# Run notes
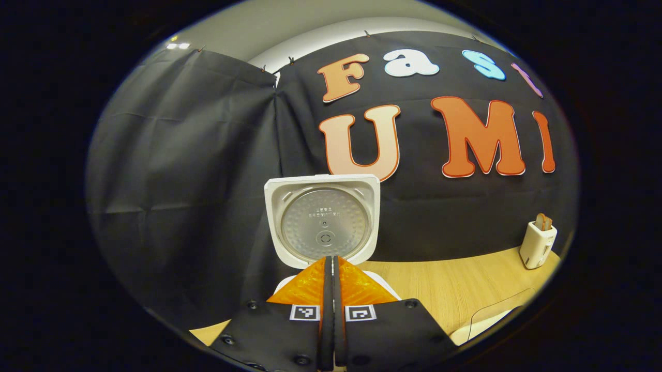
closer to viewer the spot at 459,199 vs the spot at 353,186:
spot at 353,186
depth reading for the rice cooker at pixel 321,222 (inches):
13.0
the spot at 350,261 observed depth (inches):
13.9
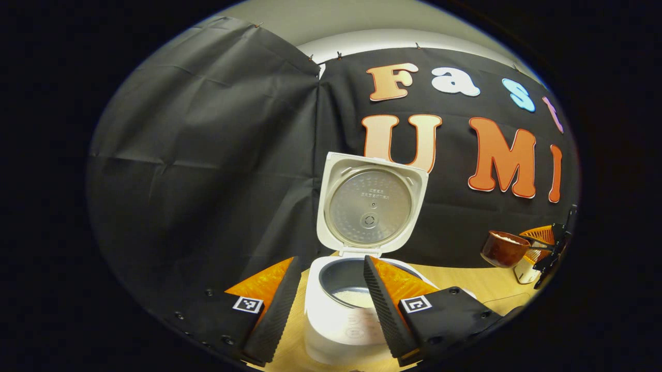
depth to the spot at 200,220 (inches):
16.5
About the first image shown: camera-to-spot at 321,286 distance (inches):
3.8
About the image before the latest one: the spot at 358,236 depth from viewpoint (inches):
13.6
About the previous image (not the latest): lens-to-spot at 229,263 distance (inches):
20.6
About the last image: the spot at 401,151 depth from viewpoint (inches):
23.1
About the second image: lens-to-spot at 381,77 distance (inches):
26.2
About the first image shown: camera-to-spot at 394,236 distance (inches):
22.5
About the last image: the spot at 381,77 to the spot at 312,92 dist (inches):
18.2
